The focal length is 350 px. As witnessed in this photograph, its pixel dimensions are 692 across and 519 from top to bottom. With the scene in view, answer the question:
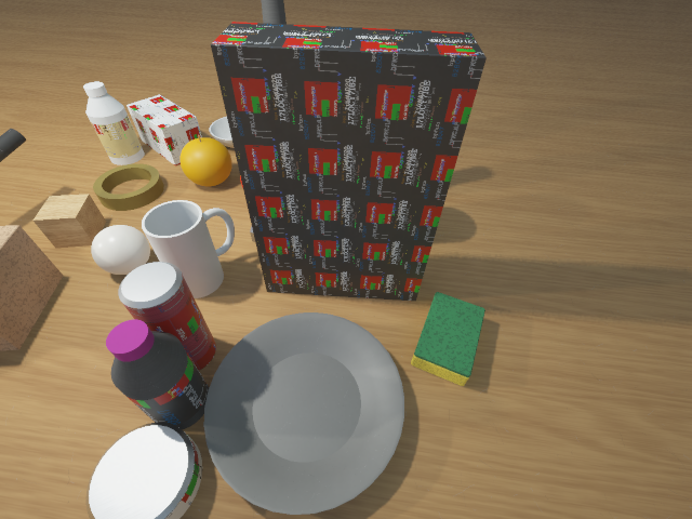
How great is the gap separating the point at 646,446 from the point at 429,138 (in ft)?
1.230

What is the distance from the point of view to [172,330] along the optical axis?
0.330m

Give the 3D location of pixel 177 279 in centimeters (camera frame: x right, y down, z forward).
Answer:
(-15.0, 1.8, 31.7)

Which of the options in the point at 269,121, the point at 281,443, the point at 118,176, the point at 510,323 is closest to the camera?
the point at 269,121

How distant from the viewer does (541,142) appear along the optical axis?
30.14 inches

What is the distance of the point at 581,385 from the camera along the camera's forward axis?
15.66 inches

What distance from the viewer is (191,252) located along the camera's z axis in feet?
1.348

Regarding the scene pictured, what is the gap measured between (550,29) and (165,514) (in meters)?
1.771

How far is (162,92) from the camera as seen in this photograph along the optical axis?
88.6 cm

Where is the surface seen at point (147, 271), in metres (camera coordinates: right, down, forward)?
(-0.179, 0.011, 0.320)

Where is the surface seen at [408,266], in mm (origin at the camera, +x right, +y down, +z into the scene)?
(74, 8, 420)

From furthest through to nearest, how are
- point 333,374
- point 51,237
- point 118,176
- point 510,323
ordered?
point 118,176, point 51,237, point 510,323, point 333,374

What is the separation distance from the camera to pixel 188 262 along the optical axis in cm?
41.7

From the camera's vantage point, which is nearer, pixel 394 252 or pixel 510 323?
pixel 394 252

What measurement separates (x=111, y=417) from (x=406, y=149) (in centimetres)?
39.2

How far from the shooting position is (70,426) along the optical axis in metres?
0.355

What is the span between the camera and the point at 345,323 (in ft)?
1.374

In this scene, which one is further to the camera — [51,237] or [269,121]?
[51,237]

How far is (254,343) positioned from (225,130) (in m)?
0.517

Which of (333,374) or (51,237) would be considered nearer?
(333,374)

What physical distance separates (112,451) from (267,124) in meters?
0.313

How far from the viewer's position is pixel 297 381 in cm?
38.9

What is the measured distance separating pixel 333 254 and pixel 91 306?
12.58 inches
